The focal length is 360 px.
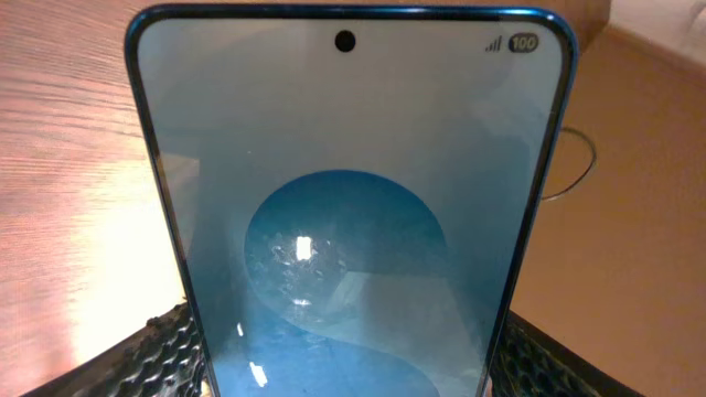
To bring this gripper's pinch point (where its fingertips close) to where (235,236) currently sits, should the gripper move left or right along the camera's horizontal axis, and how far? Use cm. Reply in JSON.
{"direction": "left", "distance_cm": 2.5}

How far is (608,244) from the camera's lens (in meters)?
0.75

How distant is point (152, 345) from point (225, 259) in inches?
0.93

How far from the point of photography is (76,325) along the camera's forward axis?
0.973 ft

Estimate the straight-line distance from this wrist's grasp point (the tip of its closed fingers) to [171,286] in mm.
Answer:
311

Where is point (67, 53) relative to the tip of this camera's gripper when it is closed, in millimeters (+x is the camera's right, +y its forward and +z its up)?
(-137, 76, 104)

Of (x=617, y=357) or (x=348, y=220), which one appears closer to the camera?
(x=348, y=220)

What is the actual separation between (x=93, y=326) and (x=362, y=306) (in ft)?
1.10

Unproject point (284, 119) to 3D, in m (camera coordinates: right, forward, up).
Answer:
(-0.013, 0.066, 0.015)

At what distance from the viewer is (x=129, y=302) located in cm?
32.2

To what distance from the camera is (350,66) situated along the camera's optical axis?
62mm

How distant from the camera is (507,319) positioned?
8.7 cm

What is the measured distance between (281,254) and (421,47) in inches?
1.97

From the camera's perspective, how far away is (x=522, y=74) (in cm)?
6.0

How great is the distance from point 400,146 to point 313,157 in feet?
0.06

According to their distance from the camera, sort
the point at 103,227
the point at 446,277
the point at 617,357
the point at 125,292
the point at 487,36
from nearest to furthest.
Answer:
1. the point at 487,36
2. the point at 446,277
3. the point at 103,227
4. the point at 125,292
5. the point at 617,357

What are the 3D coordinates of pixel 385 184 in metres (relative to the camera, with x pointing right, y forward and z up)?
(0.006, 0.071, 0.003)

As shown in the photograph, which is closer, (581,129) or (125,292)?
(125,292)

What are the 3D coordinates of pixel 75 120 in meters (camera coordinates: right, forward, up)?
(-0.152, 0.193, 0.043)

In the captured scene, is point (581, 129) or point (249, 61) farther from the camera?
point (581, 129)

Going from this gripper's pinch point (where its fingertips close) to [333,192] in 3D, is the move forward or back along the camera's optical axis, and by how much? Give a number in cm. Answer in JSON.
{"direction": "back", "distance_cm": 2.3}

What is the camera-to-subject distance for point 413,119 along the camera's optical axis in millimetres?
65

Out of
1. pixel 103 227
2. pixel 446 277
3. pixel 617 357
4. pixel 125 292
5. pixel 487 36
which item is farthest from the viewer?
pixel 617 357

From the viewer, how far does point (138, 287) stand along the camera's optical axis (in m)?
0.32

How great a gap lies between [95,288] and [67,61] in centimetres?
18.8

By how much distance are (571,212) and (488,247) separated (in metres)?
0.85

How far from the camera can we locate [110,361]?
0.07 m
